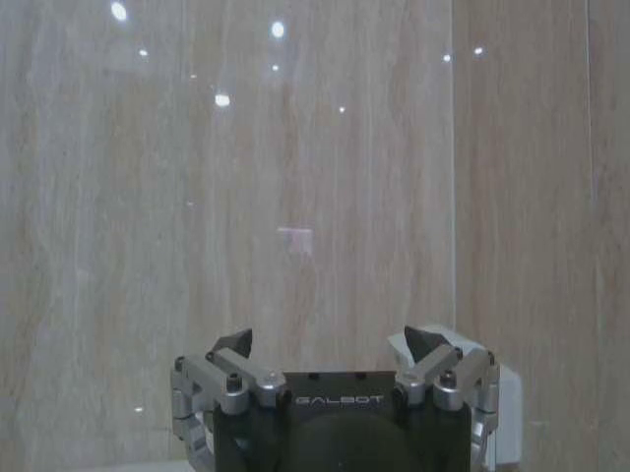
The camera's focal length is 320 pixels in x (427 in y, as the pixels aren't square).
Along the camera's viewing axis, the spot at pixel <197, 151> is 0.534 meters out.
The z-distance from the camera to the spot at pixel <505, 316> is 0.458 meters.
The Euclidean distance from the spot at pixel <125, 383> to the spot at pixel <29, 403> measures 0.135 meters.
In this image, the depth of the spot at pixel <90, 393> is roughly 0.481 meters.
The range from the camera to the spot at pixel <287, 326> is 0.528 meters.
